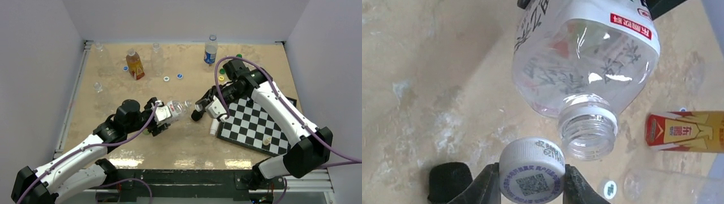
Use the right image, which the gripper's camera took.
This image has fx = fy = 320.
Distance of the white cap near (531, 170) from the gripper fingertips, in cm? 1.8 cm
